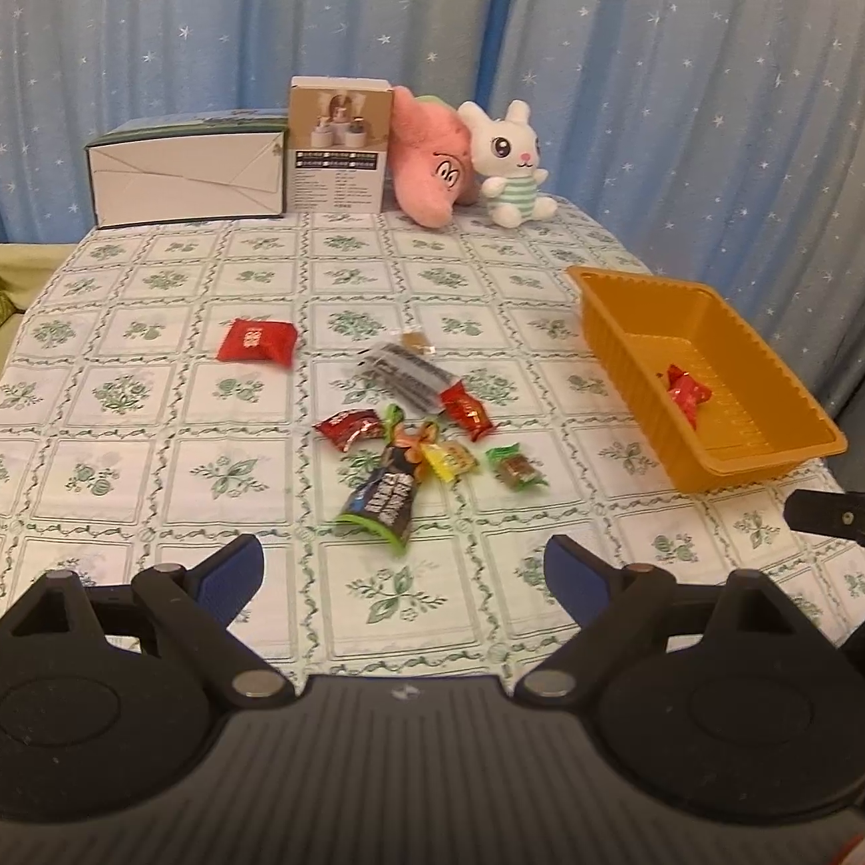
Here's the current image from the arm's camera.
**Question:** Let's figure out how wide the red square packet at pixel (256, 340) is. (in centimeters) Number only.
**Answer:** 3.5

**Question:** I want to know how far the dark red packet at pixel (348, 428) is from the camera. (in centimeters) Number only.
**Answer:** 34.0

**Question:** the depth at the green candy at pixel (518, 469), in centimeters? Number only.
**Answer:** 33.3

